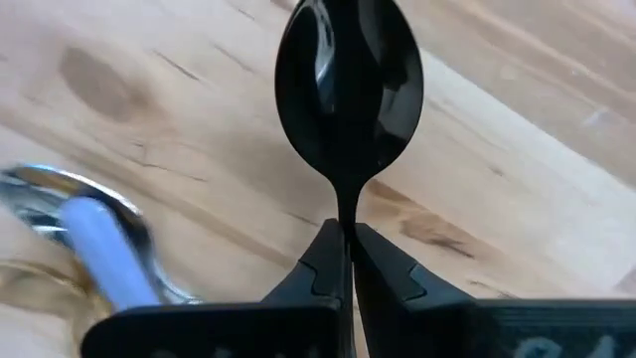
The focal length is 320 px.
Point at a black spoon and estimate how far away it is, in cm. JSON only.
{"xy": [350, 81], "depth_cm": 9.1}
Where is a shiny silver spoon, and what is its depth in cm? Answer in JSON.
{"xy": [56, 200], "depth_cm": 11.9}
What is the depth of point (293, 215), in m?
0.124
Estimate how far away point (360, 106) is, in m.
0.093
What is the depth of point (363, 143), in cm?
9.6
